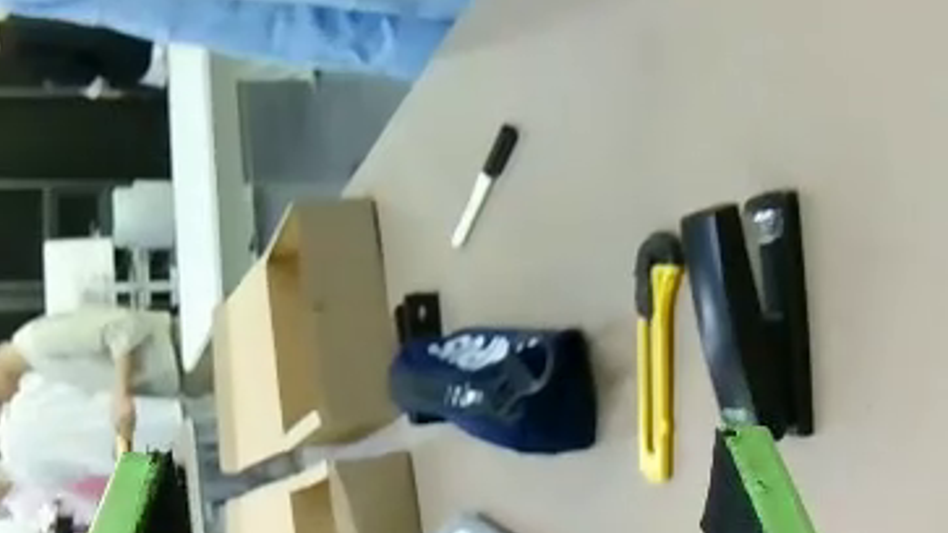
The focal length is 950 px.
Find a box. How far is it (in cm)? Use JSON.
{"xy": [285, 377], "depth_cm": 110.2}
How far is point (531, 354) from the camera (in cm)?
61.7
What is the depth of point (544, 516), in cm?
67.2
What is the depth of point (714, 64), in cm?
49.0
